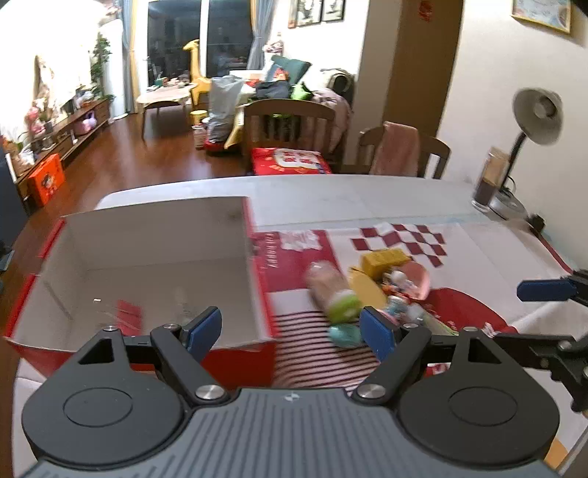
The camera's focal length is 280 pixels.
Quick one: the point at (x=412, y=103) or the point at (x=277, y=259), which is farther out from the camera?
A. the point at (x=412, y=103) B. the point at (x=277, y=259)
A
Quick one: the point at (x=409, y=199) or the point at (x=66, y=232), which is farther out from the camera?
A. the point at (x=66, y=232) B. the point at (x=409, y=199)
B
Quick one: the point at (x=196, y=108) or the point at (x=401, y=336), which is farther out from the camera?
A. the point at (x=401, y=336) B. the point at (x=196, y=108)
B
